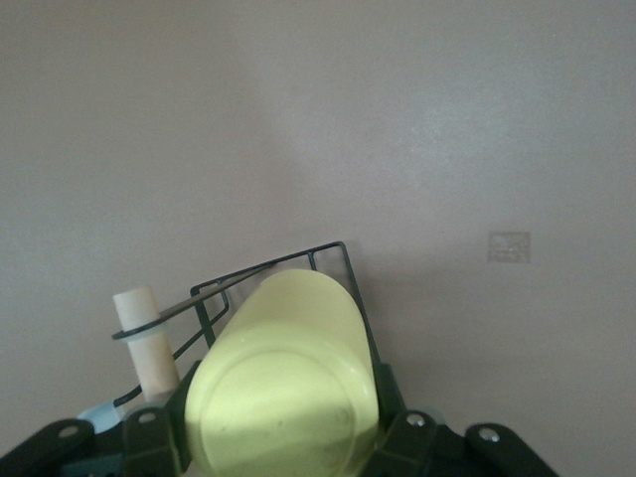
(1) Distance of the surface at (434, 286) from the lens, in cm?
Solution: Somewhere near 29.3 cm.
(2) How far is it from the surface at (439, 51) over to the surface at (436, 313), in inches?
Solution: Roughly 7.7 in in a straight line.
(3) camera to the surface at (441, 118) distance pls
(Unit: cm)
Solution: 28.4 cm from the camera.
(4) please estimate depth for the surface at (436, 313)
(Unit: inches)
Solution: 11.6 in or so.
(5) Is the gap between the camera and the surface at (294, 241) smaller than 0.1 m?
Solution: No.
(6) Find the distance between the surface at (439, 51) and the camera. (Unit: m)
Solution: Roughly 0.282 m from the viewpoint.
